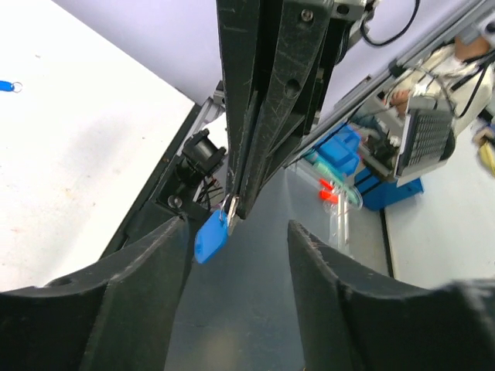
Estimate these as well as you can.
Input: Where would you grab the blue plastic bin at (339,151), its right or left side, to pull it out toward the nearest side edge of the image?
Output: right
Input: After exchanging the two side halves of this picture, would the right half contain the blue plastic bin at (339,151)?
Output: no
